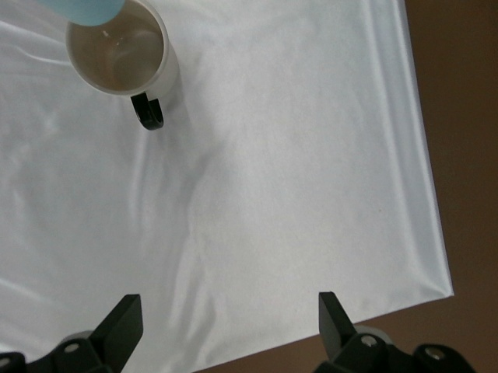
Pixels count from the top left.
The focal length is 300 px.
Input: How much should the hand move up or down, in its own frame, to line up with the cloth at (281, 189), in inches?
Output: up: 1.2 inches
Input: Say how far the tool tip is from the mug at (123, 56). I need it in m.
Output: 0.326 meters
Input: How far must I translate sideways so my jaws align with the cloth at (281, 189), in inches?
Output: right: 2.1 inches
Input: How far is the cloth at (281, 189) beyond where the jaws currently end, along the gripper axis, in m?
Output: 0.239 meters
